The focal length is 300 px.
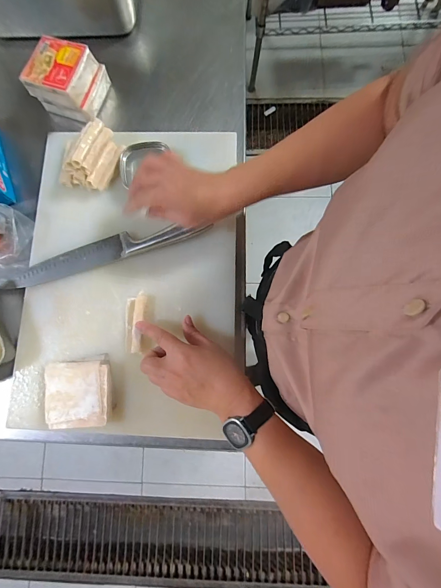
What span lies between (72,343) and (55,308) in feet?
0.191

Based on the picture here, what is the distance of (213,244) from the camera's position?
0.442 m

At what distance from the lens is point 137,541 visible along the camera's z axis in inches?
51.63

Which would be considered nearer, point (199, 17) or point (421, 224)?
point (421, 224)

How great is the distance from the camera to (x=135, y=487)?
3.959 feet

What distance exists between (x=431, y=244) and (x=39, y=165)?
0.596 meters

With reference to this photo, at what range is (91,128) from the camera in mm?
436

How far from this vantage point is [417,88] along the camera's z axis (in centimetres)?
24.7

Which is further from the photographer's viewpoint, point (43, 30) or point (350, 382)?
point (43, 30)

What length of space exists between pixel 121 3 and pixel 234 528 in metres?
1.768

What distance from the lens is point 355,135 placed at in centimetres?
33.7

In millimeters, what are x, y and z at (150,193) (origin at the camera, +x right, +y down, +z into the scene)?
(-87, -121, 359)

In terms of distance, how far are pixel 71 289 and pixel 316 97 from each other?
171.5 centimetres

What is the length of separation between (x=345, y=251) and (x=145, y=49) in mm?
574

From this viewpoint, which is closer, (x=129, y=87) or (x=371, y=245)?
(x=371, y=245)

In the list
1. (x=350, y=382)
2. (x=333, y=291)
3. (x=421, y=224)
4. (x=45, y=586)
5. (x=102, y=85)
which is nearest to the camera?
(x=421, y=224)

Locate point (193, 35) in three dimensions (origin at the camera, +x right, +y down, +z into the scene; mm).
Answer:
(-53, -462, 544)

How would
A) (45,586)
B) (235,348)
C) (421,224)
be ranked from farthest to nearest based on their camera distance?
(45,586) → (235,348) → (421,224)

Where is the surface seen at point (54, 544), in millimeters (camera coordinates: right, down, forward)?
(-728, 1082, 1246)

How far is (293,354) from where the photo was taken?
307 mm

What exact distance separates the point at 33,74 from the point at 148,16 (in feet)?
0.805

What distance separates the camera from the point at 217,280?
446 mm

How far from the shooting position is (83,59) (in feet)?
1.453
